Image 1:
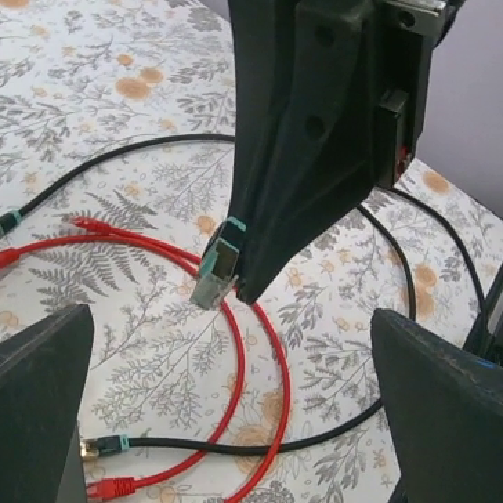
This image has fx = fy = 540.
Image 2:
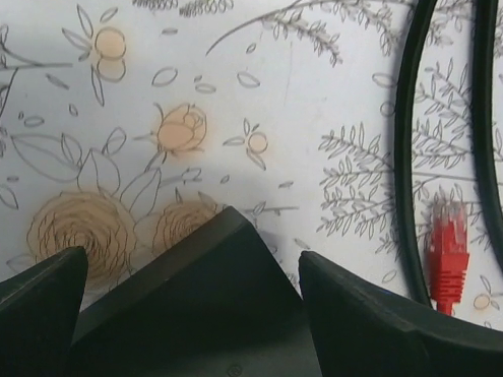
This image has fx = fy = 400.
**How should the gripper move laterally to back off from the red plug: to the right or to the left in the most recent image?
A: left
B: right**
A

